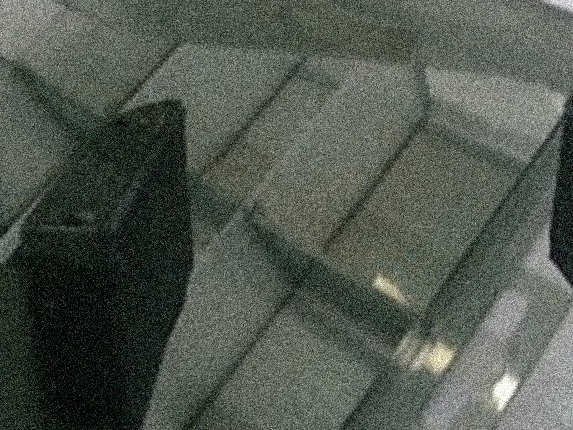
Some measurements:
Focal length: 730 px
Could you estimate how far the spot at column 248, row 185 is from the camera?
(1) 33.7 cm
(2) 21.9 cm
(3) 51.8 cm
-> 2
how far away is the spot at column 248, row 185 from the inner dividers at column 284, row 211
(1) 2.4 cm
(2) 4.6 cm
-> 2
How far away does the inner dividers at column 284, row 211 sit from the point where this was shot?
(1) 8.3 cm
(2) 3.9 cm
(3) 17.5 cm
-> 3
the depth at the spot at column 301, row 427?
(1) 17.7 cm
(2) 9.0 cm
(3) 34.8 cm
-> 1
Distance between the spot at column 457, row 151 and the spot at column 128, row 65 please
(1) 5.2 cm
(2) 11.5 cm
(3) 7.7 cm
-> 2
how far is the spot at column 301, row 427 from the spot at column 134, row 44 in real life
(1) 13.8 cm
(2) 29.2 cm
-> 1
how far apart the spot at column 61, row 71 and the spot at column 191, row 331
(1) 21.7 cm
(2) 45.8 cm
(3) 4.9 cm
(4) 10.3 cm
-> 4
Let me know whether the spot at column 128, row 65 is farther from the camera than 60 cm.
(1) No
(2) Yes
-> 1
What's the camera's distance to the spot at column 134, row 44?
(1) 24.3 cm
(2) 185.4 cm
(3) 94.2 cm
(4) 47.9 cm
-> 1
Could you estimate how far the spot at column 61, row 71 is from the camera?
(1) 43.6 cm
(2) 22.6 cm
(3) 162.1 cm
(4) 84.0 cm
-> 2
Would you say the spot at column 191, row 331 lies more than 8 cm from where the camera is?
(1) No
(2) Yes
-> 2
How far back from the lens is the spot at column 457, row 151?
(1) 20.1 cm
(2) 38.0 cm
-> 1
